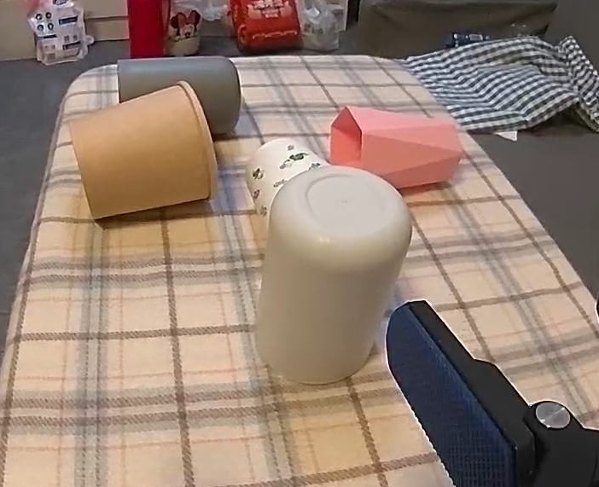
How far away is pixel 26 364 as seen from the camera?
0.871 ft

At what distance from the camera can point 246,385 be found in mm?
284

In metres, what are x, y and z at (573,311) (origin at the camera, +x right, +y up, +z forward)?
(0.205, -0.057, 0.349)

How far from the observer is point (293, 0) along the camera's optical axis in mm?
1829

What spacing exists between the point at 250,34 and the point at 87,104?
1463mm

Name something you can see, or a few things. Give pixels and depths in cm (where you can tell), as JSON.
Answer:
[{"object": "brown paper cup", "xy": [143, 152], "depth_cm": 32.7}, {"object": "cream cup", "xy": [331, 274], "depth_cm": 23.5}, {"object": "white printed cup", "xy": [280, 163], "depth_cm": 34.7}, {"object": "pink faceted cup", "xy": [395, 142], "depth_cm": 39.0}, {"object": "plaid-covered table", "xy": [190, 466], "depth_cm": 24.3}, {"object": "grey cup", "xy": [205, 83]}]

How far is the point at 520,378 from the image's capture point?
0.305 m

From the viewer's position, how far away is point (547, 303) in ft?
1.159

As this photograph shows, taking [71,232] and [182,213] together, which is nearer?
[71,232]

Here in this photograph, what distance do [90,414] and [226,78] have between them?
295 mm

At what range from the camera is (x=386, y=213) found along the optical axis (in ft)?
0.804

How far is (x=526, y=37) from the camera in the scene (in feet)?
3.630

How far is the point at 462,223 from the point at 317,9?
1663 millimetres

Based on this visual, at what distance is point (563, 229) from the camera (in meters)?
0.750

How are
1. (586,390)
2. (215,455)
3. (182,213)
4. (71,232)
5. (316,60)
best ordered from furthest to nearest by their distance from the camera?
(316,60), (182,213), (71,232), (586,390), (215,455)

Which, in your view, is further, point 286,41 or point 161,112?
point 286,41

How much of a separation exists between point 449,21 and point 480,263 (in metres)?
0.968

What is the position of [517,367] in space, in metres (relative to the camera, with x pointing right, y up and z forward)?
(0.142, -0.082, 0.311)
